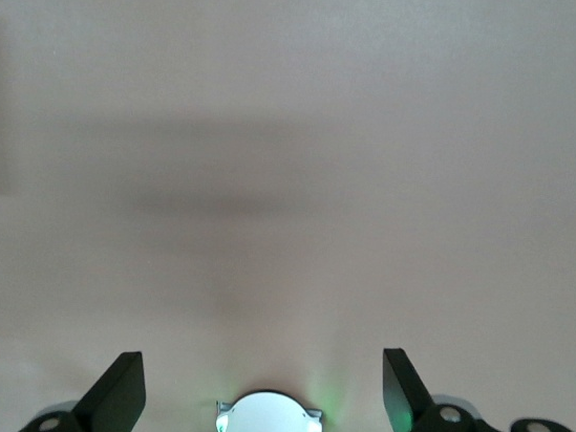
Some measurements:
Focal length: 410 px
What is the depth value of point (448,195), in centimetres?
around 56.3 centimetres

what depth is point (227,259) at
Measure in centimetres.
around 62.2 centimetres

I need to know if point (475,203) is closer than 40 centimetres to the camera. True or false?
false

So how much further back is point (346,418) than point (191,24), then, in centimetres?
around 20.6 centimetres

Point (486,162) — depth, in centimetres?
around 54.3 centimetres

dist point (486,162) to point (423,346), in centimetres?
around 30.8 centimetres

